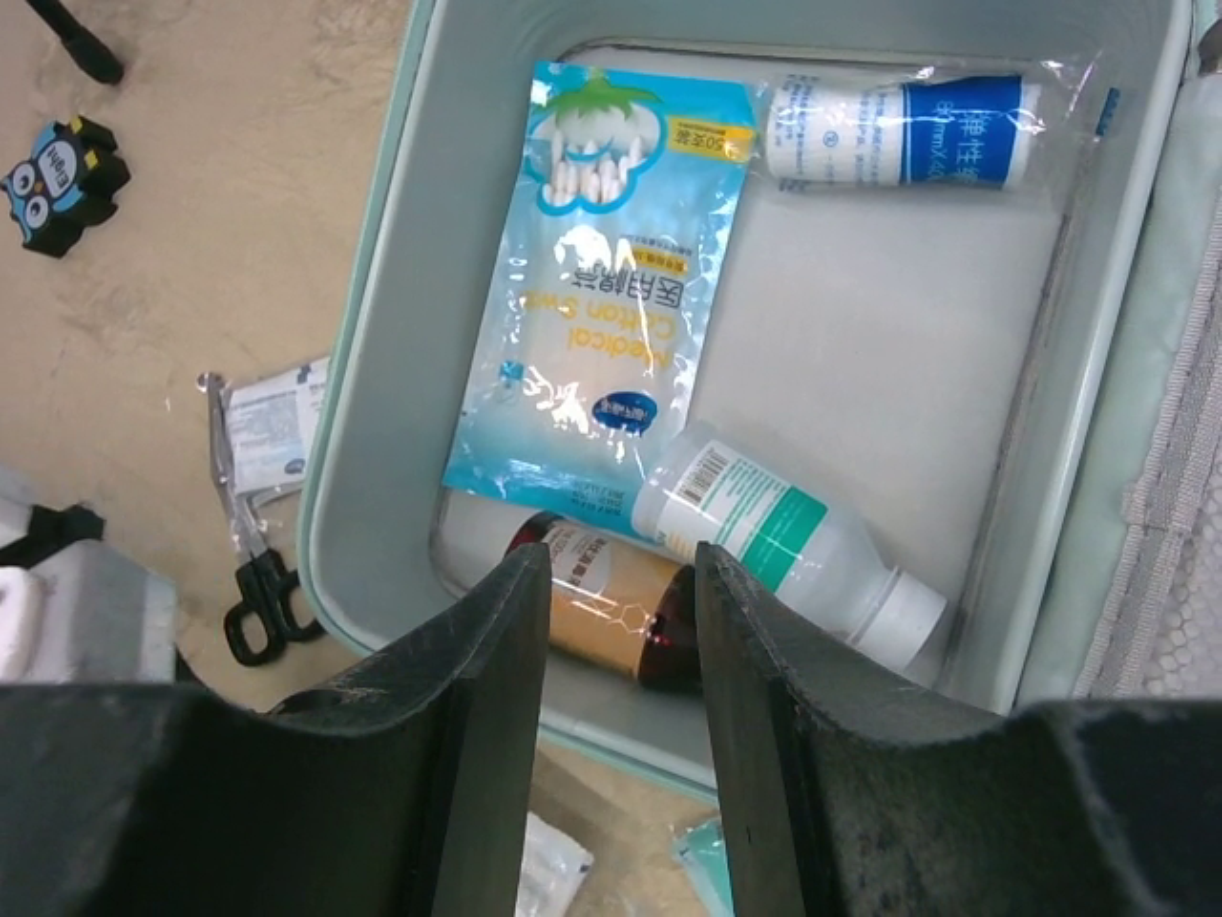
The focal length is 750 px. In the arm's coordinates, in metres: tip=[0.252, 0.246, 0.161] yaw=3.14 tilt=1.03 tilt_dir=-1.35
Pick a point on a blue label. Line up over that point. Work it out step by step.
Blue label: at (961, 123)
Going straight down, the gripper lands at: (758, 559)
Gap right in the picture ~ 0.075 m
Gap up in the picture ~ 0.133 m
Picture right, in the arm's axes = (cos(yaw), sin(yaw)) = (cos(3.14), sin(3.14)) = (-1.000, 0.002)
Picture up, in the arm's axes = (-sin(yaw), cos(yaw)) = (-0.002, -1.000)
Move = gap right * picture right + gap up * picture up = 0.075 * (-1.000, 0.002) + 0.133 * (-0.002, -1.000) = (-0.075, -0.133) m
Target = tip + move = (0.252, 0.246) + (-0.075, -0.133) = (0.177, 0.113) m
Distance to move = sqrt((-0.075)**2 + (-0.133)**2) = 0.153 m
Lined up before the move (within 0.02 m)? 0.153 >= 0.02, so no
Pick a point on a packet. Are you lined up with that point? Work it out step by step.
Packet: at (634, 157)
Going straight down, the gripper lands at: (758, 559)
Gap right in the picture ~ -0.038 m
Gap up in the picture ~ 0.151 m
Picture right, in the arm's axes = (cos(yaw), sin(yaw)) = (cos(3.14), sin(3.14)) = (-1.000, 0.002)
Picture up, in the arm's axes = (-sin(yaw), cos(yaw)) = (-0.002, -1.000)
Move = gap right * picture right + gap up * picture up = -0.038 * (-1.000, 0.002) + 0.151 * (-0.002, -1.000) = (0.038, -0.151) m
Target = tip + move = (0.252, 0.246) + (0.038, -0.151) = (0.290, 0.095) m
Distance to move = sqrt(0.038**2 + (-0.151)**2) = 0.156 m
Lined up (within 0.02 m)? 0.156 >= 0.02, so no
